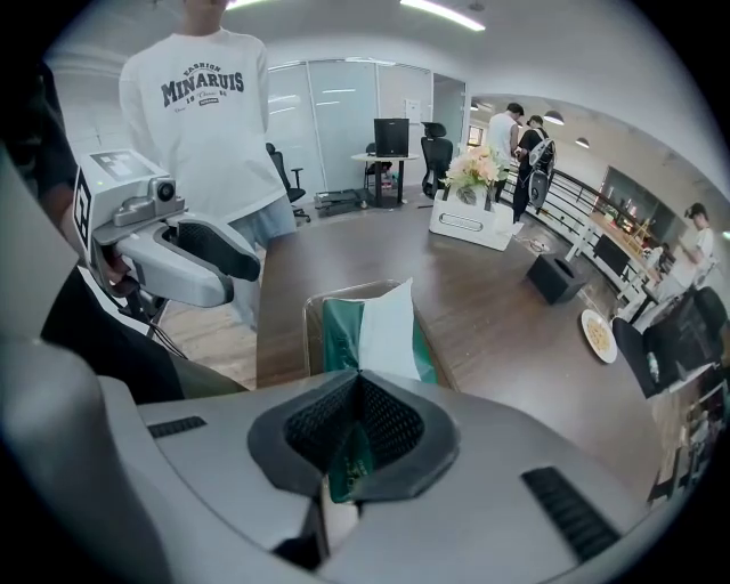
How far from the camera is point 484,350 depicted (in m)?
0.249

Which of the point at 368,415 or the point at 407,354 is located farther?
the point at 407,354

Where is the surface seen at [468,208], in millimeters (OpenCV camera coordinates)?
(297, -225, 414)

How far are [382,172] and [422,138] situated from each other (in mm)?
1195

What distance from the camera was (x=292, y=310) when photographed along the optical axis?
12.91 inches

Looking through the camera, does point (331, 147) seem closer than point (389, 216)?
No

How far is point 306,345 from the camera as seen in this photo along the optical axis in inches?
10.93

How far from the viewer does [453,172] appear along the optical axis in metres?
0.405

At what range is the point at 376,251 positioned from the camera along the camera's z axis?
0.448 m

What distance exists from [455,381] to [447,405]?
21.2cm

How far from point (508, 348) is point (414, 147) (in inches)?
150.30

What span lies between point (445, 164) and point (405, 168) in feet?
5.978

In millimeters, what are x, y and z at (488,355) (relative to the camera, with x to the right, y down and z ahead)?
(214, 114, 243)

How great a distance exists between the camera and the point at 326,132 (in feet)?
7.271

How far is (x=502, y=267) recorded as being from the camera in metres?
0.385

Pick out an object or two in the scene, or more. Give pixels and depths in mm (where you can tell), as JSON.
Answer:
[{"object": "tissue pack", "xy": [371, 330], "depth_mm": 128}, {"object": "clear holder", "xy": [308, 330]}]

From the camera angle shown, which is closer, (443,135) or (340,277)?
(340,277)

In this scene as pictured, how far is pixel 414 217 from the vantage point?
1.924 feet
